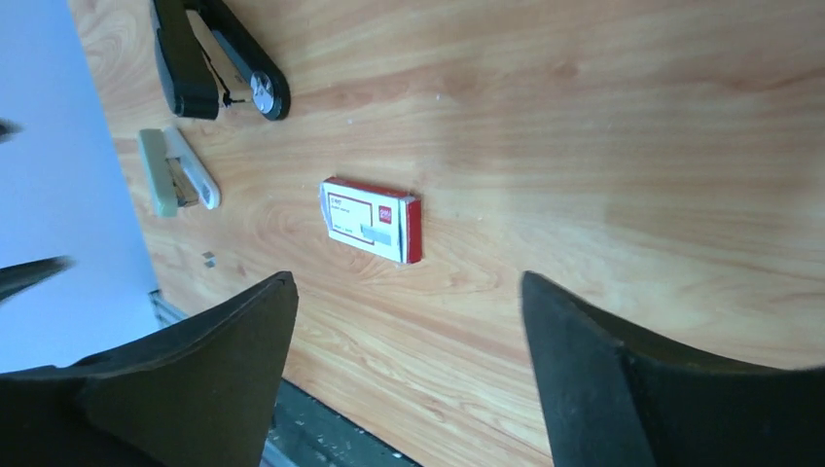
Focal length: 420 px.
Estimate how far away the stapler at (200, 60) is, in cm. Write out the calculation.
True size ≈ 7.0 cm
Endpoints: (156, 60), (271, 60)
Size in the image = 271 - 156 = 115 px
Depth = focal length × true size / size in the image = 420 × 7.0 / 115 = 25.6 cm
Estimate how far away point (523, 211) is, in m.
0.189
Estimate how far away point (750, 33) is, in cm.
12.1
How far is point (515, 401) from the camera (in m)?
0.227
